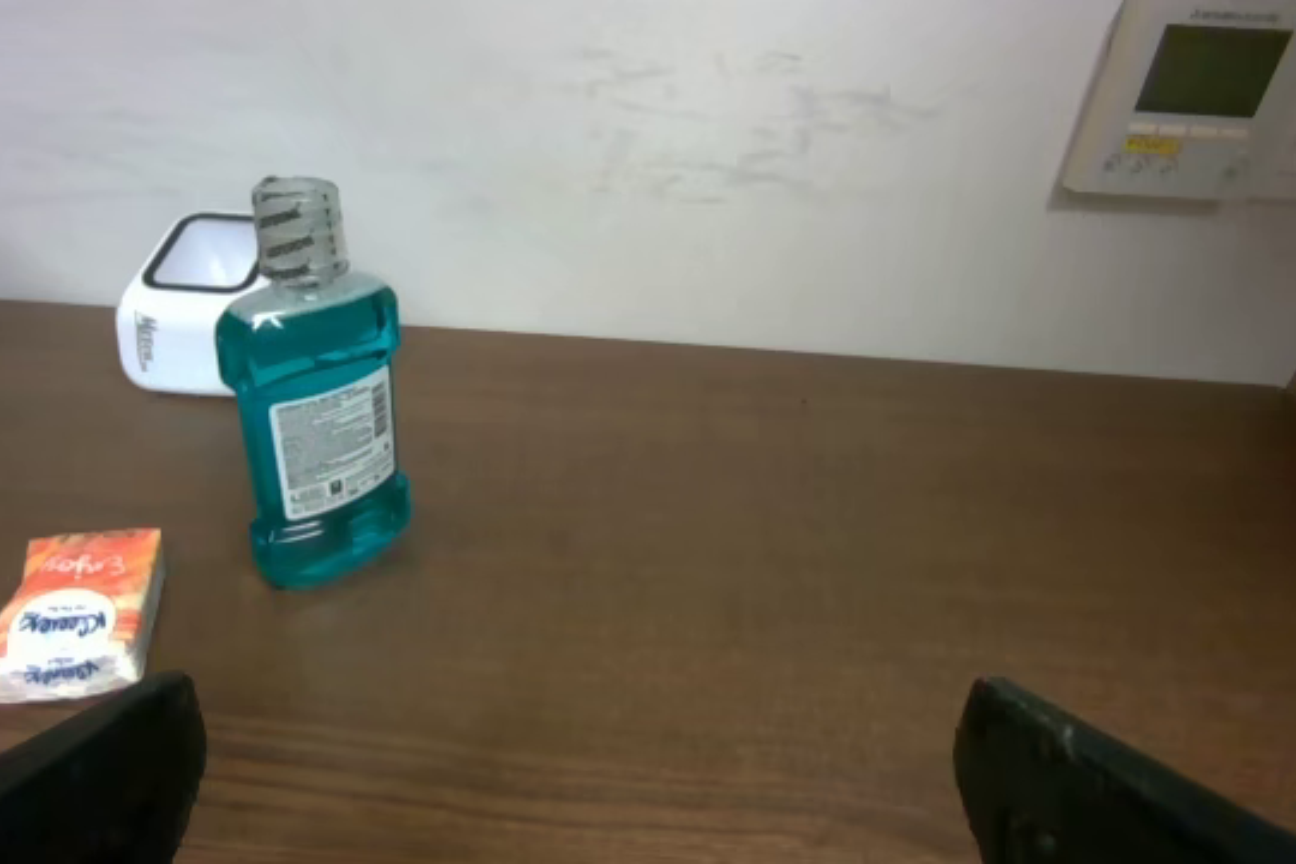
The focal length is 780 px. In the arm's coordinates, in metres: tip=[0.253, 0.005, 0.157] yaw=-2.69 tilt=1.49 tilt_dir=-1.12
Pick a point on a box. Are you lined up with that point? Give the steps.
Box: at (75, 615)
Where the gripper would land if lowered vertically: below the picture
Error right in the picture ~ -0.181 m
Error up in the picture ~ 0.151 m
Picture right, in the arm's axes = (cos(yaw), sin(yaw)) = (cos(-2.69), sin(-2.69)) = (-0.900, -0.436)
Picture up, in the arm's axes = (-sin(yaw), cos(yaw)) = (0.436, -0.900)
Move = error right * picture right + error up * picture up = -0.181 * (-0.900, -0.436) + 0.151 * (0.436, -0.900) = (0.229, -0.057) m
New position = tip + move = (0.253, 0.005) + (0.229, -0.057) = (0.482, -0.052) m
Distance to move = sqrt(0.229**2 + (-0.057)**2) = 0.236 m
Lined up (within 0.02 m)? 0.236 >= 0.02, so no
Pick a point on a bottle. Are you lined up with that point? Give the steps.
Bottle: at (322, 394)
Where the gripper would land if lowered vertically: below the picture
Error right in the picture ~ -0.102 m
Error up in the picture ~ 0.218 m
Picture right, in the arm's axes = (cos(yaw), sin(yaw)) = (cos(-2.69), sin(-2.69)) = (-0.900, -0.436)
Picture up, in the arm's axes = (-sin(yaw), cos(yaw)) = (0.436, -0.900)
Move = error right * picture right + error up * picture up = -0.102 * (-0.900, -0.436) + 0.218 * (0.436, -0.900) = (0.187, -0.152) m
New position = tip + move = (0.253, 0.005) + (0.187, -0.152) = (0.440, -0.147) m
Distance to move = sqrt(0.187**2 + (-0.152)**2) = 0.241 m
Lined up (within 0.02 m)? 0.241 >= 0.02, so no
